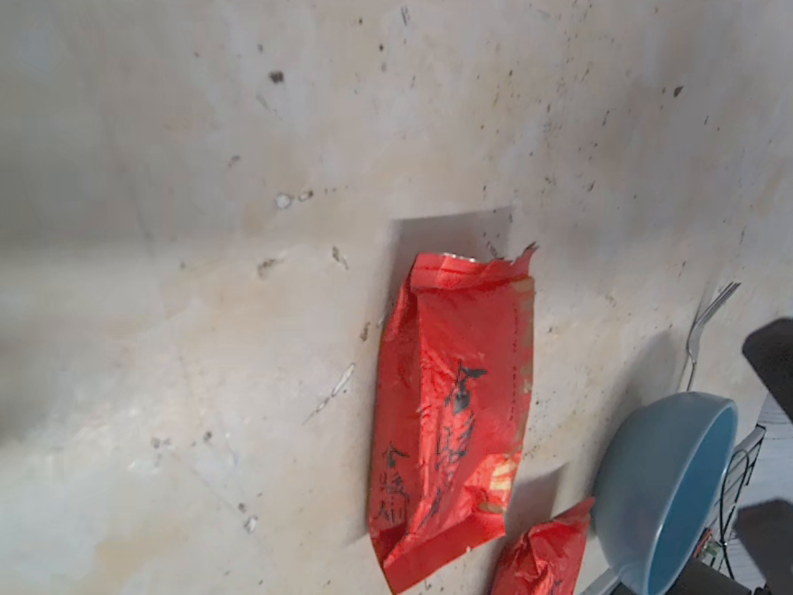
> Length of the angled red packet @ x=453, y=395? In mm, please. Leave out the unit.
98
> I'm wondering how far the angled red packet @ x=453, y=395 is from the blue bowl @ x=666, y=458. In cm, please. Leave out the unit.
19.6
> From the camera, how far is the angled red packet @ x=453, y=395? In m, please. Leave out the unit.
0.166
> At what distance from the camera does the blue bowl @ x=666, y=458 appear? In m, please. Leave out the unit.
0.307
